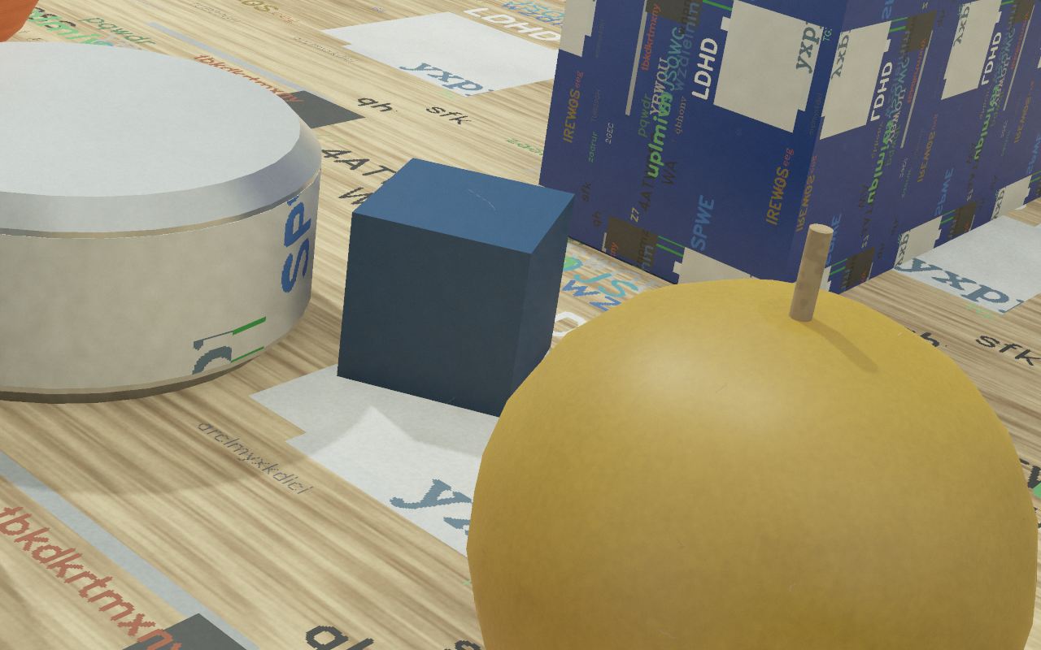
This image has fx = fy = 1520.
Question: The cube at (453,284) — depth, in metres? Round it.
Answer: It's 0.24 m away.

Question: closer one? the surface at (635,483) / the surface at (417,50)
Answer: The surface at (635,483) is nearer.

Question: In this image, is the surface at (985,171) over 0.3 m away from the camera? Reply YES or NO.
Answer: YES

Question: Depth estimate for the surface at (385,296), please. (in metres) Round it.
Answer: About 0.25 m from the camera.

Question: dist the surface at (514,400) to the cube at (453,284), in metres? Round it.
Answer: Approximately 0.08 m.

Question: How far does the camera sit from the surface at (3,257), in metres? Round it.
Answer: It's roughly 0.22 m from the lens.

